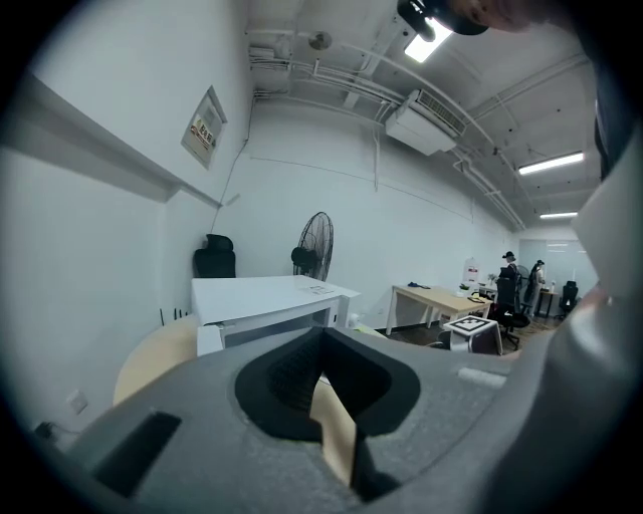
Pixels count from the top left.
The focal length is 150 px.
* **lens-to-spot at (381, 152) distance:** 1.91 m
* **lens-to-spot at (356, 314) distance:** 0.46 m
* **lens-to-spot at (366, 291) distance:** 1.95 m
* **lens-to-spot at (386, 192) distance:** 1.96 m
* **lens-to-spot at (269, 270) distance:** 1.67 m
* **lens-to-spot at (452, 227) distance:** 2.34 m
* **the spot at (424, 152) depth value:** 1.89 m
